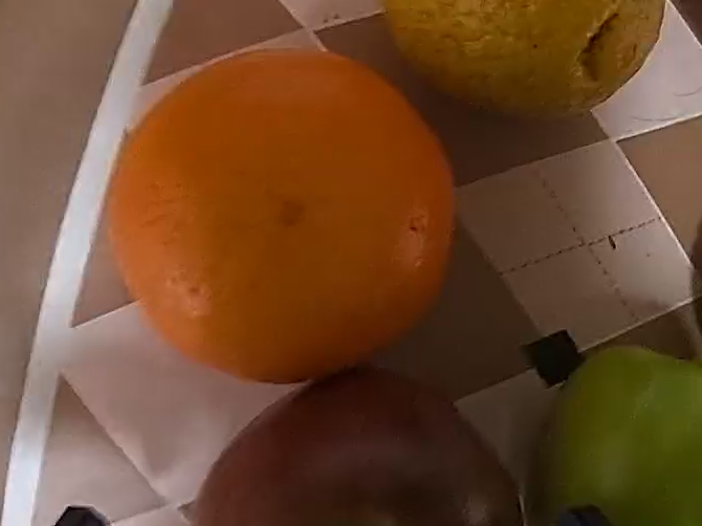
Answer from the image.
- Measured from the tangerine at (280, 198), is the dark red apple at (355, 520) up or down in the camera frame?
- Down
- Is the tangerine at (280, 198) narrow enough to fit between fingers that open to 0.03 m? True or false?
- False
